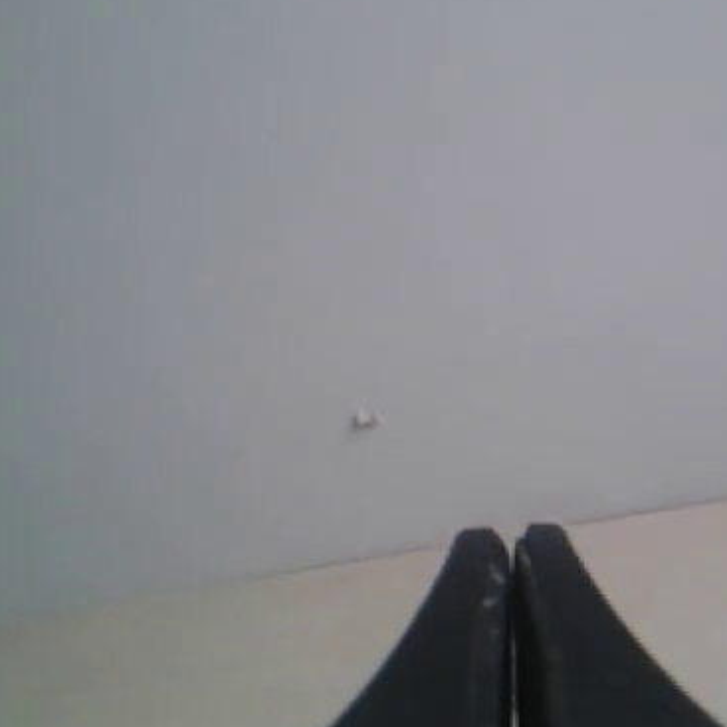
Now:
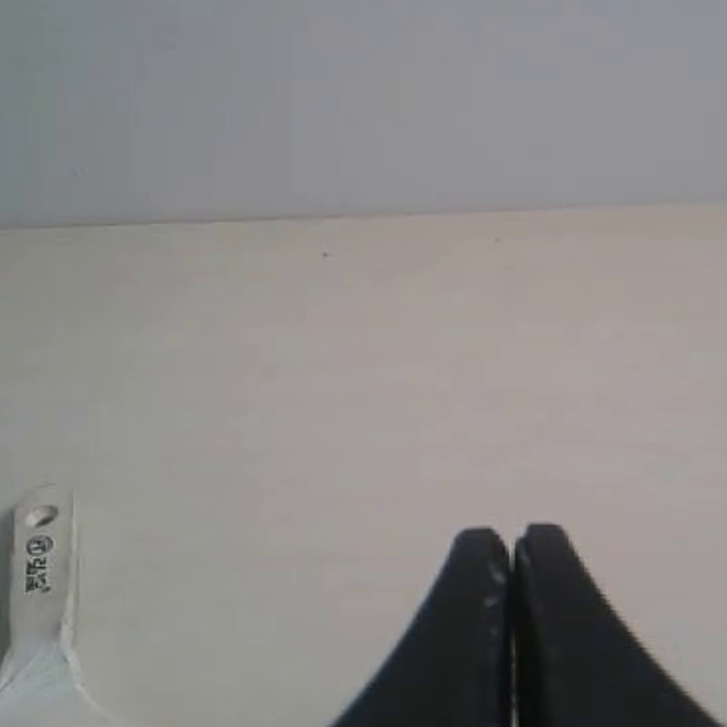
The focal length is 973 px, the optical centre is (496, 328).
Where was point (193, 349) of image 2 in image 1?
hidden
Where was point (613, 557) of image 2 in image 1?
out of view
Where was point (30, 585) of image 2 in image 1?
out of view
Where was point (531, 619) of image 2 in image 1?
on the gripper
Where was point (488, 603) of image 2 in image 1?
on the gripper
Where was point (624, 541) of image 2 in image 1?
out of view
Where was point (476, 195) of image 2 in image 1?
out of view
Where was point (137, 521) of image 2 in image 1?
out of view
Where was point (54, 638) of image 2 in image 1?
out of view
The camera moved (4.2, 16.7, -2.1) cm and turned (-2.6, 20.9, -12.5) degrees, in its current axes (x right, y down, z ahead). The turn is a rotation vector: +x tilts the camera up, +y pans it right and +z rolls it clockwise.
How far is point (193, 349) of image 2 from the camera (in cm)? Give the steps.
In image 1: hidden, so can't triangulate
Depth: about 54.9 cm
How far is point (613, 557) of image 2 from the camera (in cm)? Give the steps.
In image 1: out of view, so can't triangulate
Depth: about 39.0 cm
